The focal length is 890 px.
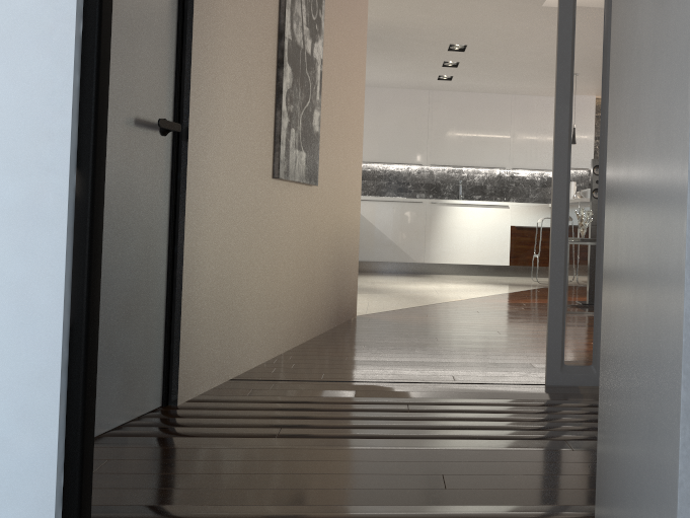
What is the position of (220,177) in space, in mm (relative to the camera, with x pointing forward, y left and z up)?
(3586, 476, 318)

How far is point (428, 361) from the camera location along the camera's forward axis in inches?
172

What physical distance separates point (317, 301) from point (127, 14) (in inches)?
104

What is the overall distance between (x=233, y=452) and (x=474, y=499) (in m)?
0.78

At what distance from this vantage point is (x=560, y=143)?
145 inches

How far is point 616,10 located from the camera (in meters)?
1.45

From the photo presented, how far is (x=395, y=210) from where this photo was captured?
38.7 feet

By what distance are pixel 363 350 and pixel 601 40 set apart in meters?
2.02

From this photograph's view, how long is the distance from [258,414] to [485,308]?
426 centimetres

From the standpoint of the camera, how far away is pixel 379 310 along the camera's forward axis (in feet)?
22.3

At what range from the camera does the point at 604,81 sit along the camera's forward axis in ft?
12.1

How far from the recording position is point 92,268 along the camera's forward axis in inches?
63.6

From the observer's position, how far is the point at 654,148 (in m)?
0.88

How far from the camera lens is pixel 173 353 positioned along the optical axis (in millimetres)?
3289

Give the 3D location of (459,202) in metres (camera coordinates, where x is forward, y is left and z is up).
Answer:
(11.76, -1.51, 0.75)

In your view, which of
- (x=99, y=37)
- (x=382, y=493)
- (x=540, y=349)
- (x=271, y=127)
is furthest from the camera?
(x=540, y=349)

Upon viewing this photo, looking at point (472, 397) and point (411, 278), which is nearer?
point (472, 397)

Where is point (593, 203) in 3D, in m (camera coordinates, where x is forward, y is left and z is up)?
(3.71, -1.06, 0.24)

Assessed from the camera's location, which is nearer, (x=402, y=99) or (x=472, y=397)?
(x=472, y=397)

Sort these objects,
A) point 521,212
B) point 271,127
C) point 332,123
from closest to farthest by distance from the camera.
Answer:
1. point 271,127
2. point 332,123
3. point 521,212

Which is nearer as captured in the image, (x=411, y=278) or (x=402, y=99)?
(x=411, y=278)

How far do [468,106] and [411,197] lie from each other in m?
1.49

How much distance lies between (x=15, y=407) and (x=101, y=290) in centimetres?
124
